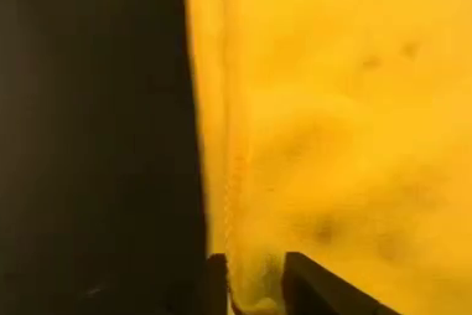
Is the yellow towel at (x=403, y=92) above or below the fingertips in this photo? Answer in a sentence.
The yellow towel at (x=403, y=92) appears above the fingertips in the photo.
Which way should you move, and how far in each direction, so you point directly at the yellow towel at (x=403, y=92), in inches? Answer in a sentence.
Shift 2.1 inches right and 1.7 inches up.
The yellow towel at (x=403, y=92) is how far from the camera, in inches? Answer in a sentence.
The camera is 5.4 inches from the yellow towel at (x=403, y=92).
